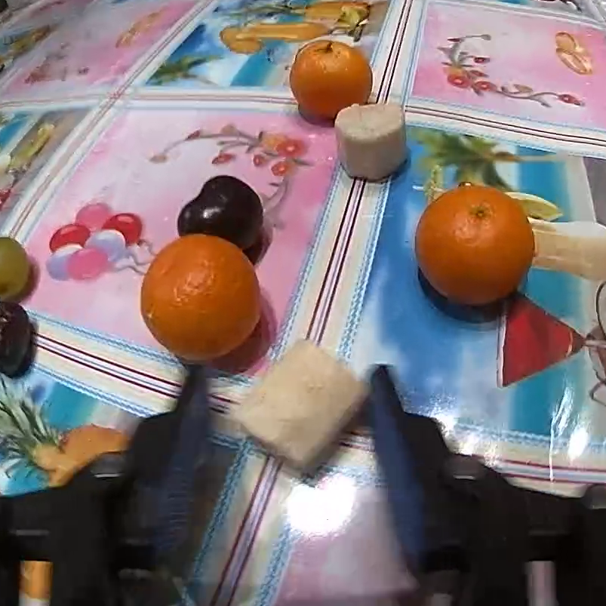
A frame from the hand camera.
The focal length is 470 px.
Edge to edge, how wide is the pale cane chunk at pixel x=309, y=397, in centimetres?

approximately 2.3 centimetres

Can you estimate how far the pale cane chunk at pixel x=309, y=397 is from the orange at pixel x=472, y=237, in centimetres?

approximately 6.2 centimetres

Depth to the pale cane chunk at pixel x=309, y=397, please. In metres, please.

approximately 0.105 metres

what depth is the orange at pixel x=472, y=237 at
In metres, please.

approximately 0.120 metres

